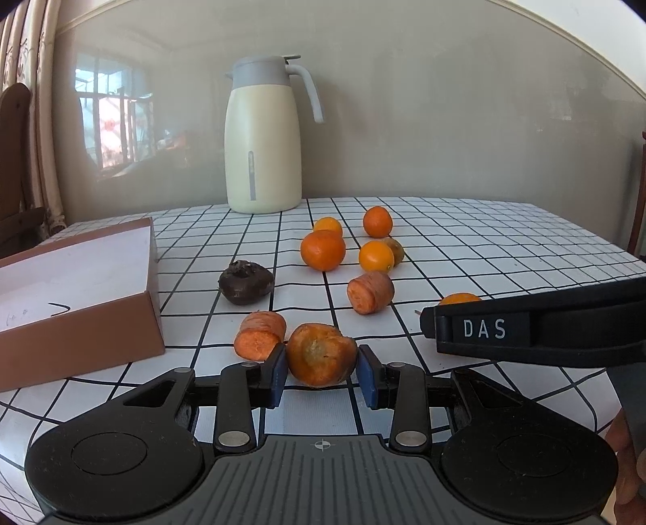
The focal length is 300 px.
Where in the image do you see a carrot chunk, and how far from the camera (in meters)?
[321,354], 0.129 meters

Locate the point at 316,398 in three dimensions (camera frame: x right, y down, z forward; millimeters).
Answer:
(-3, 61, 147)

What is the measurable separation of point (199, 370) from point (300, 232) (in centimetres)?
25.5

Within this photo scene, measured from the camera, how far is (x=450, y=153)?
0.58 meters

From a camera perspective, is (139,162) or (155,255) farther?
(139,162)

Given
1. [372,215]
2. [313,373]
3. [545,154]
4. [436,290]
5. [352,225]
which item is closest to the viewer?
[313,373]

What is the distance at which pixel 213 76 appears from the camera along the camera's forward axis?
472 mm

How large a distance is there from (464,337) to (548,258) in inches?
12.80

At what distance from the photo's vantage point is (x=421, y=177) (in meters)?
0.60

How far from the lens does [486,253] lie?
1.061 feet

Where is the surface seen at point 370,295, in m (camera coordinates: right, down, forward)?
(0.032, 0.011, 0.204)

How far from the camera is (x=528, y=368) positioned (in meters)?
0.15

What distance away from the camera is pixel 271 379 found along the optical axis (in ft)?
0.34

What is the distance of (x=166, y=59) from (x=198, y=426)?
0.67 meters

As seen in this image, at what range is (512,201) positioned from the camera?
2.080 feet

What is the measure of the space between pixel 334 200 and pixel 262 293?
1.200 feet

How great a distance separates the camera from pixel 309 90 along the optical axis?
1.351ft

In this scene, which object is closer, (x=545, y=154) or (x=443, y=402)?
(x=443, y=402)
